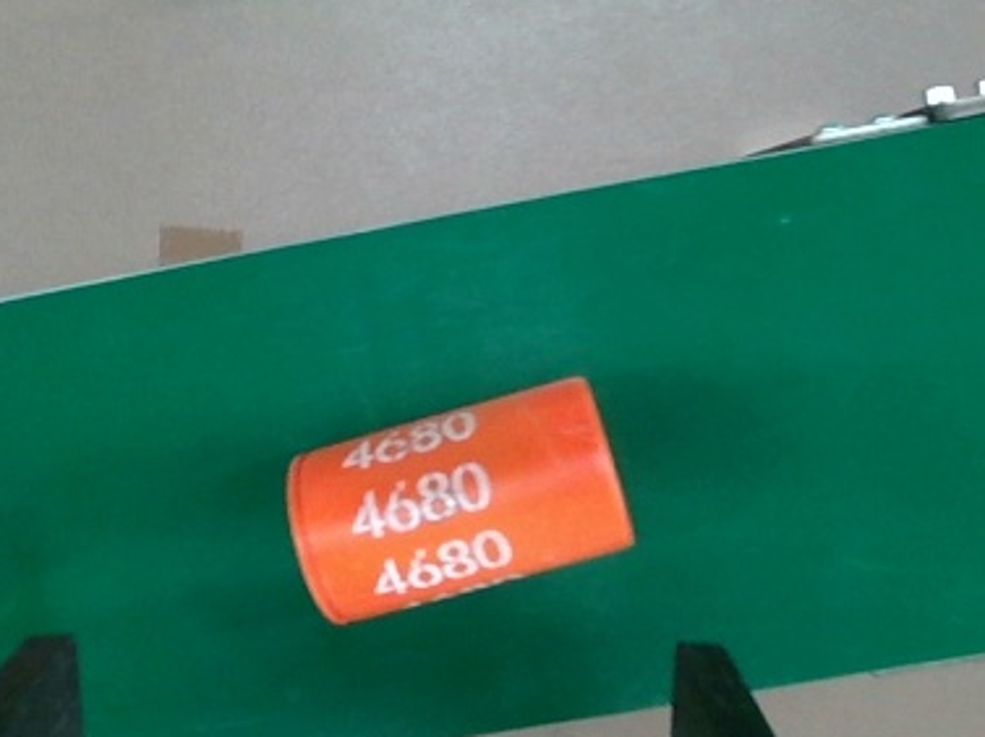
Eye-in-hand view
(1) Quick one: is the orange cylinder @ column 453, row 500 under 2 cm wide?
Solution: no
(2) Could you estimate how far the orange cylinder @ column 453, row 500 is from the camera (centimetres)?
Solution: Approximately 20.3 cm.
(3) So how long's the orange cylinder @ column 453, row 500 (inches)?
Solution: Probably 2.6 in.
